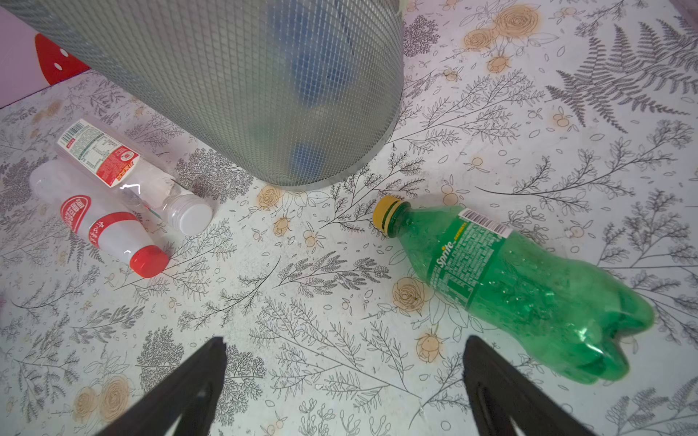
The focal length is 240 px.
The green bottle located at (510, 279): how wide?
I'd put it at 0.054 m.

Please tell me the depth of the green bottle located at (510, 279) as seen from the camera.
0.140 m, roughly.

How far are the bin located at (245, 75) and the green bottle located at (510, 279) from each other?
About 0.184 m apart.

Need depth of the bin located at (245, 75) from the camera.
That's 0.135 m.

